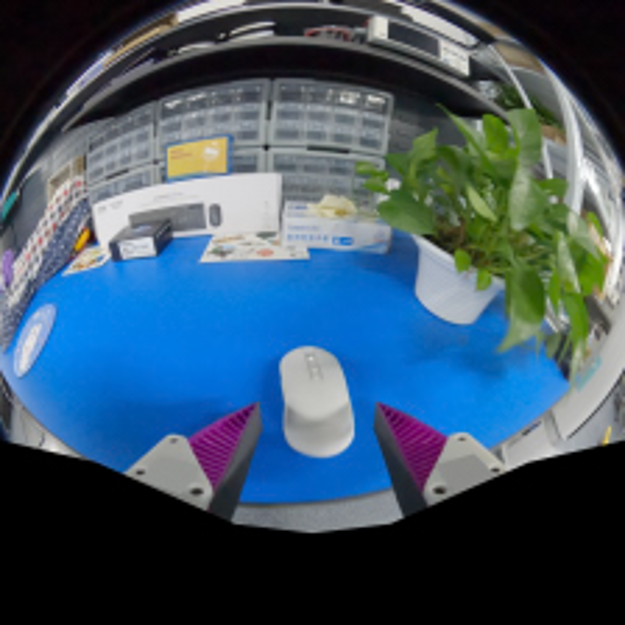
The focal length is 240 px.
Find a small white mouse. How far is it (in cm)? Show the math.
Pixel: (316, 405)
Opposite edges: (285, 404), (347, 399)
Apparent size = sqrt((347 - 285)^2 + (404 - 399)^2) = 62 px
Physical size: about 5.4 cm
Distance from the camera = focal length * physical size / apparent size = 240 * 5.4 / 62 = 20.9 cm
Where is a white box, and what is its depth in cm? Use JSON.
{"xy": [302, 227], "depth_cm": 45.0}
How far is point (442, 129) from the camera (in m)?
0.529
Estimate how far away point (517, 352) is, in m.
0.299
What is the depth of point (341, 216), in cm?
45.5
